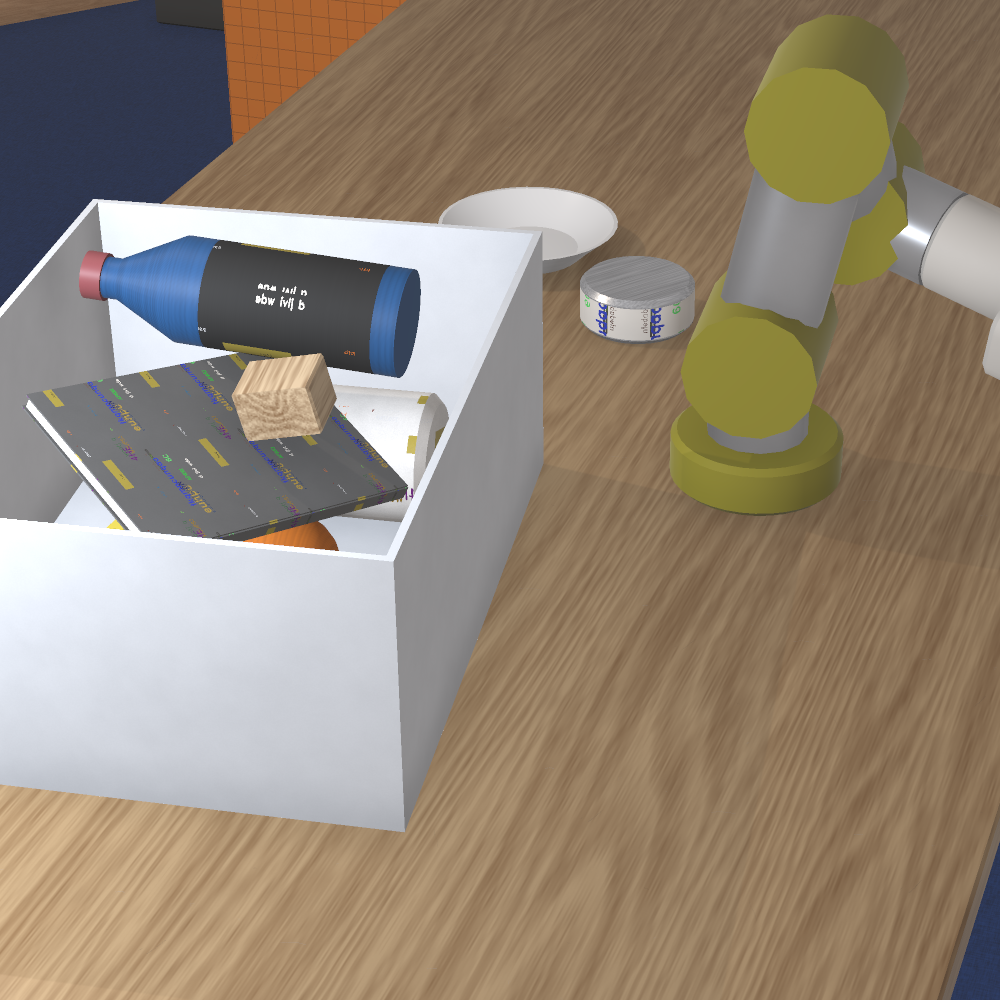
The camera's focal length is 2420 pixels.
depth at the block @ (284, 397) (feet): 5
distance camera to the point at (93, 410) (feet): 5
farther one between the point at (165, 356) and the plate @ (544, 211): plate @ (544, 211)
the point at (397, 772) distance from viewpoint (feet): 4
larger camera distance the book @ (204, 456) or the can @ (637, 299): can
